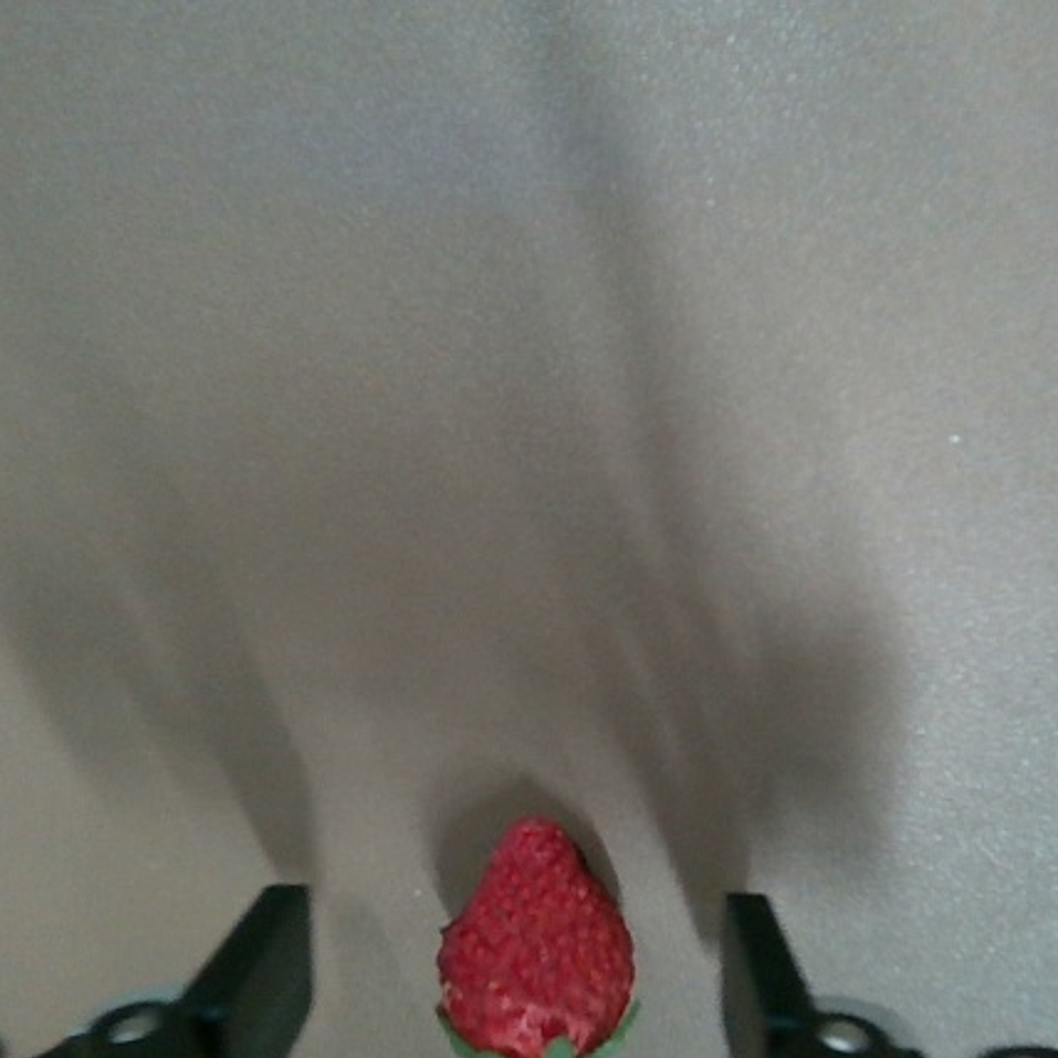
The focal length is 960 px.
Q1. Determine whether the red strawberry at pixel [537, 952] is narrower than 2.4 inches.
A1. yes

Q2. At what distance from the camera does the red strawberry at pixel [537, 952] appear? Use inches.
A2. I'd say 5.7 inches.

